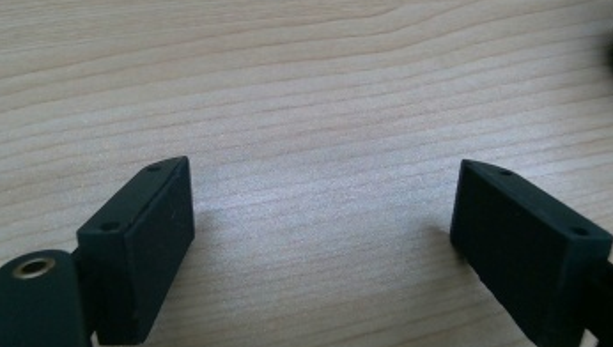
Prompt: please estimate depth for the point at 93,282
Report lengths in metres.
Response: 0.060 metres.

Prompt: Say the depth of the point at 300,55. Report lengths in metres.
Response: I'd say 0.137 metres.

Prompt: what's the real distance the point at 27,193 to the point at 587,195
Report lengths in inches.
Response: approx 6.5 inches

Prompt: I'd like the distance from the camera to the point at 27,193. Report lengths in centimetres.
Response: That's 10.8 centimetres.

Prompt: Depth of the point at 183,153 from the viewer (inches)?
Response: Estimated at 4.6 inches.

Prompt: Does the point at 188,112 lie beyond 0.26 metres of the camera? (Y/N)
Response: N

